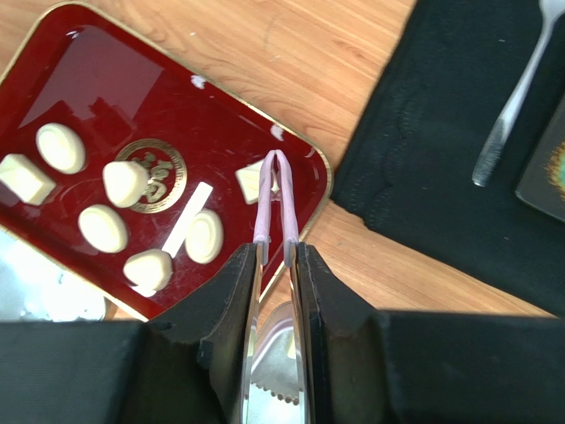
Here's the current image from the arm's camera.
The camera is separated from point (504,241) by 27.3 cm.
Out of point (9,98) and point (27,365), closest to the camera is point (27,365).
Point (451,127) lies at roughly 27.6 cm from the camera.
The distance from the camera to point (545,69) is 27.8 cm.
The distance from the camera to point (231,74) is 28.3 cm.
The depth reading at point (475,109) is 27.7 cm.
